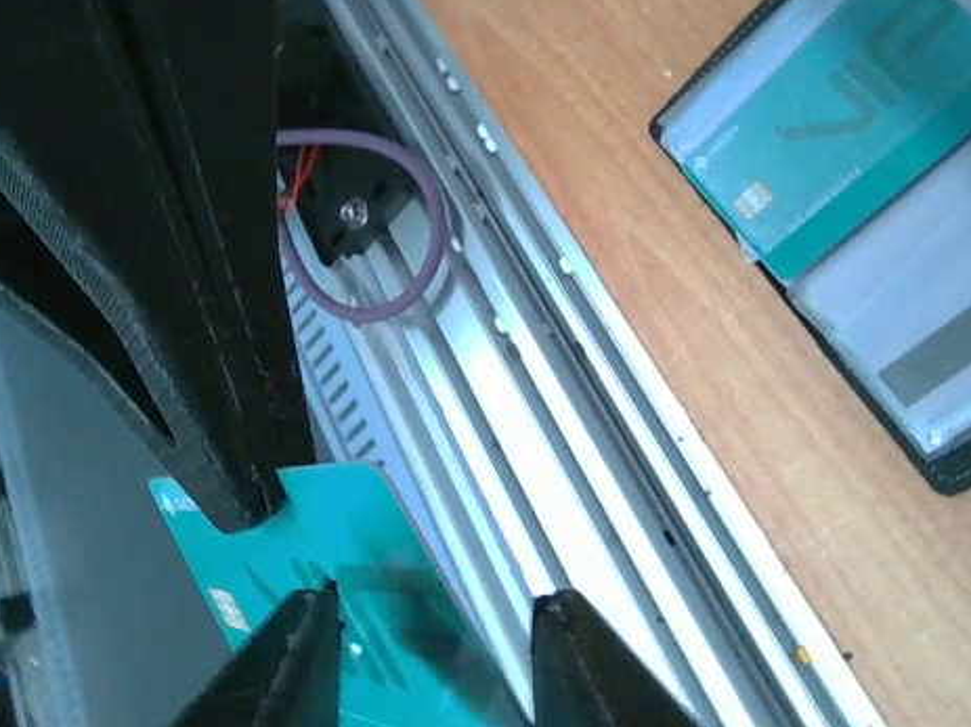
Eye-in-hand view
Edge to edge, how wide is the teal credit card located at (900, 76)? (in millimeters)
54 millimeters

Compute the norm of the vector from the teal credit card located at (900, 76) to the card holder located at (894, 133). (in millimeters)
16 millimeters

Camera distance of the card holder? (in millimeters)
237 millimeters

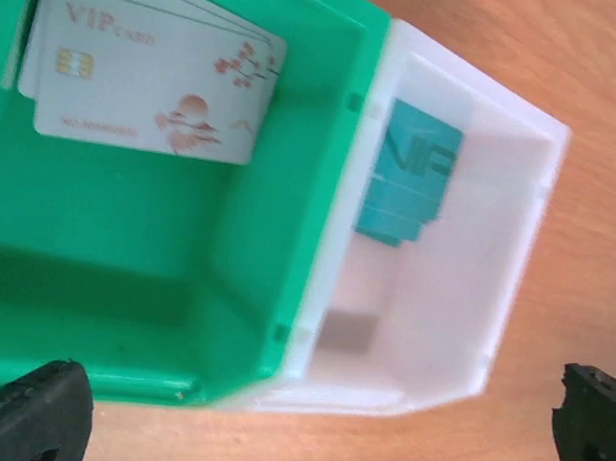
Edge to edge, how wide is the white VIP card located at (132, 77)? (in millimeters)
54 millimeters

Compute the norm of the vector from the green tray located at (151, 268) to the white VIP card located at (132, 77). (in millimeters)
88 millimeters

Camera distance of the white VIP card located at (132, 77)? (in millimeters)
195 millimeters

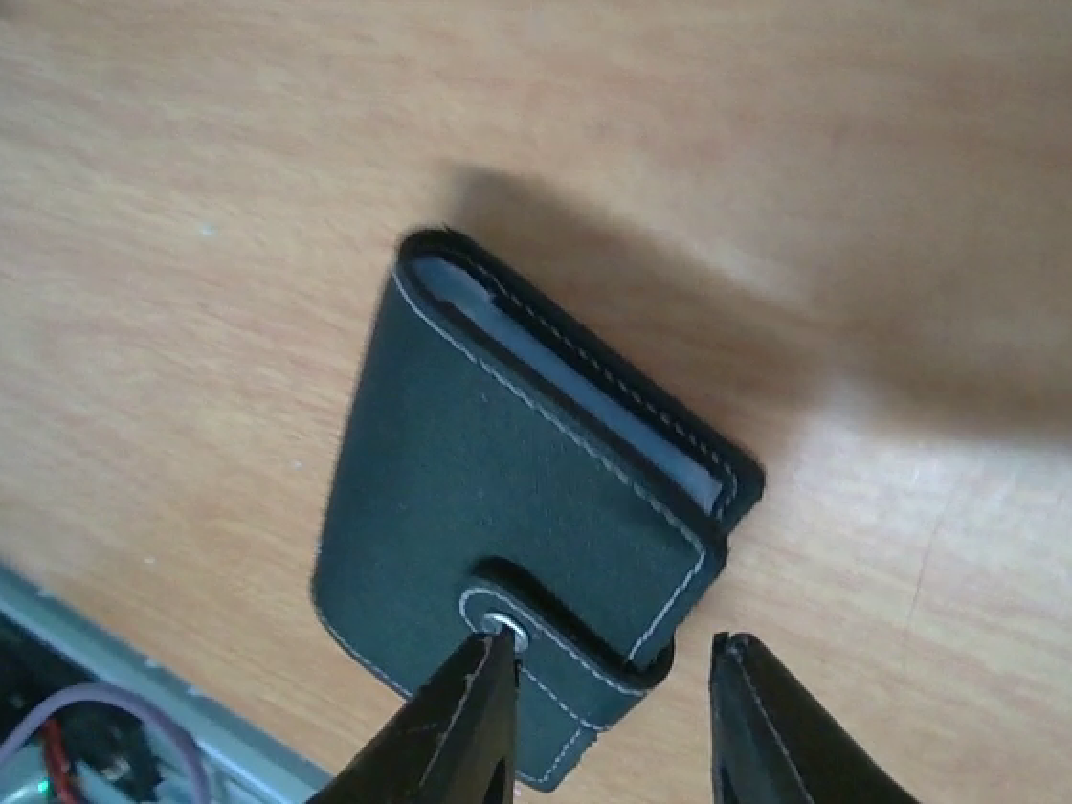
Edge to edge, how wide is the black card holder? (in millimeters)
71 millimeters

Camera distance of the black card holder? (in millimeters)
121 millimeters

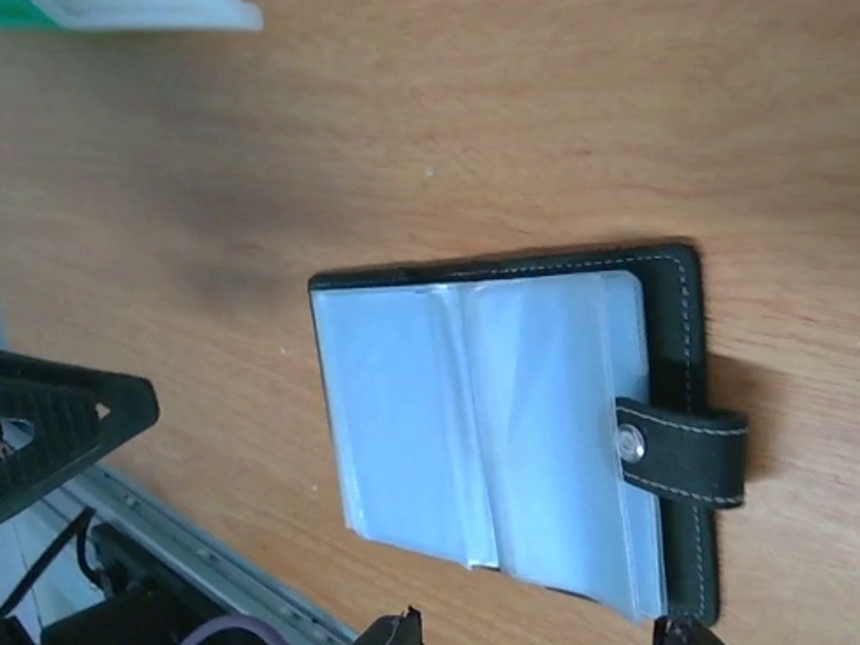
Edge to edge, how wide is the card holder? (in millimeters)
99 millimeters

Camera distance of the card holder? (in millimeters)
209 millimeters

